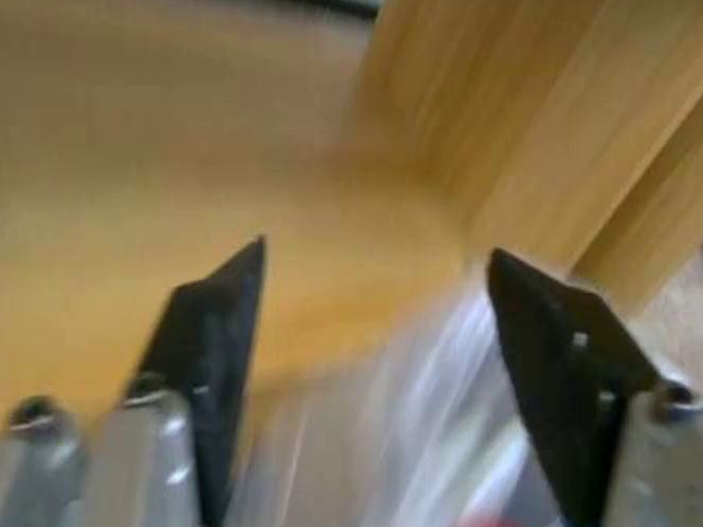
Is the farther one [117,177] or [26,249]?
[117,177]

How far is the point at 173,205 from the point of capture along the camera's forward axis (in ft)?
1.460

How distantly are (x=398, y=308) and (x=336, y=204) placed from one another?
0.362 feet

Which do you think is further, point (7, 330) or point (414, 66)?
point (414, 66)

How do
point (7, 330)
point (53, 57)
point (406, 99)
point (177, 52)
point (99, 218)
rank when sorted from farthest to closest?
point (406, 99) > point (177, 52) > point (53, 57) > point (99, 218) > point (7, 330)

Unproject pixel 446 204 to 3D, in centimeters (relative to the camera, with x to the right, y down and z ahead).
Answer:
(11.3, -5.3, 61.1)

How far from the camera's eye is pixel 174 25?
59.3 centimetres

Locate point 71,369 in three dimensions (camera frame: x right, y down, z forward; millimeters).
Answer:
(-184, 52, 328)

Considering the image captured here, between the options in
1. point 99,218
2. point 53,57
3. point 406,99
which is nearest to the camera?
point 99,218

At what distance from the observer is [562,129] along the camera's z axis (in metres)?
0.490

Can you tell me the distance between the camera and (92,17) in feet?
1.760

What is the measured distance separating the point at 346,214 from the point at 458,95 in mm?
174

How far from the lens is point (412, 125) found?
25.72 inches

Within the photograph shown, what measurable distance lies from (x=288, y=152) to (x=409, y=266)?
0.160 metres

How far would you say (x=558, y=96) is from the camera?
1.619ft

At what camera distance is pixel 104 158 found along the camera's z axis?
1.441 ft

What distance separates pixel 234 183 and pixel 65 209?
0.151 meters

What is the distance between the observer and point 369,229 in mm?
542

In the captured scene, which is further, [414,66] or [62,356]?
[414,66]

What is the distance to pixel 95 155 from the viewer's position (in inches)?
17.24

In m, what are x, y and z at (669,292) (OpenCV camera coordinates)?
(0.602, 0.041, 0.972)

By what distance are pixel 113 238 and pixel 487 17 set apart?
1.351 ft

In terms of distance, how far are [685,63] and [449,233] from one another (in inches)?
10.12
